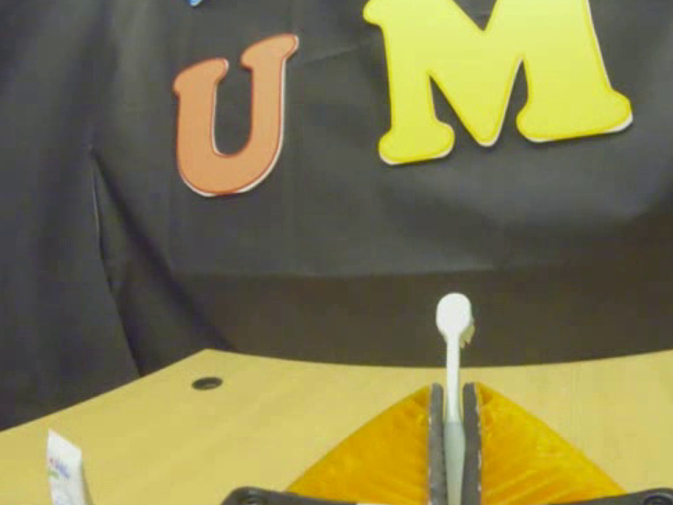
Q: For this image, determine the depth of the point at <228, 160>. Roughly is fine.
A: Approx. 77 centimetres.
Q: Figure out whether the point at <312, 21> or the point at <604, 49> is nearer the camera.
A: The point at <604, 49>.
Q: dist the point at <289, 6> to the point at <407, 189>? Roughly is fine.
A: Approx. 45 centimetres.
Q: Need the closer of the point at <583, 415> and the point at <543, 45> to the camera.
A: The point at <583, 415>.
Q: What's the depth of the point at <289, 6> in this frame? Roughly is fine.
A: Approx. 69 centimetres.
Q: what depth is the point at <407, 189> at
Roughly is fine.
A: Approx. 62 centimetres.
